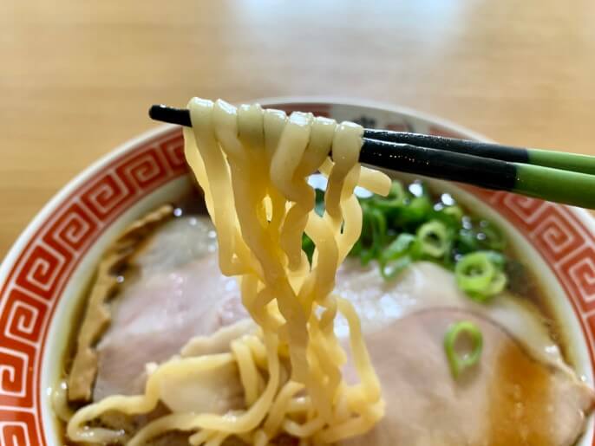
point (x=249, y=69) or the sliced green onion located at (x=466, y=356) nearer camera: the sliced green onion located at (x=466, y=356)
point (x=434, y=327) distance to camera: 255 millimeters
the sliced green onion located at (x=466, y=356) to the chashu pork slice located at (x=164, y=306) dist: 90 millimeters
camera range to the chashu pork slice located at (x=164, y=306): 263 millimeters
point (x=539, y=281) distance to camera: 266 millimeters
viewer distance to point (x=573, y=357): 250 millimeters
